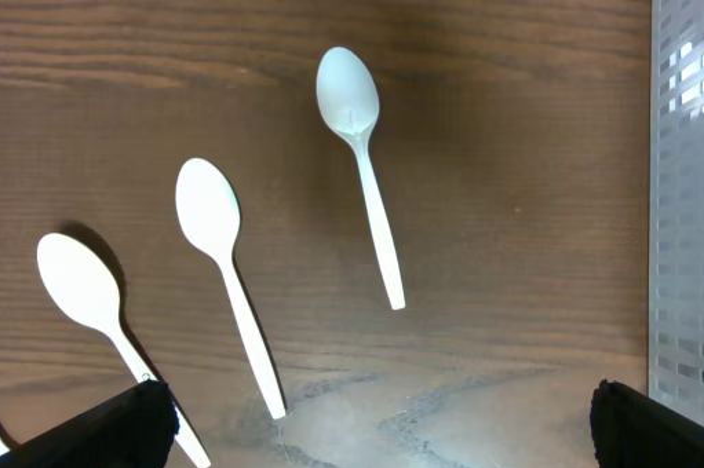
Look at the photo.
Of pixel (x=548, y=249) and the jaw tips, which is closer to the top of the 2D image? Pixel (x=548, y=249) is closer to the top edge than the jaw tips.
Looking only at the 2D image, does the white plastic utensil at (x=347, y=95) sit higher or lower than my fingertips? The white plastic utensil at (x=347, y=95) is higher in the 2D image.
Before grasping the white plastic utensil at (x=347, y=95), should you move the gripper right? no
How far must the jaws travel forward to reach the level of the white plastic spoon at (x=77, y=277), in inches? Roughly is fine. 6 in forward.
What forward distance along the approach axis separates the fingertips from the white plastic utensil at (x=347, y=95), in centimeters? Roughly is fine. It's 22 cm.
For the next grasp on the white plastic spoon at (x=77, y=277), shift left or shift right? Going by the photo, left.
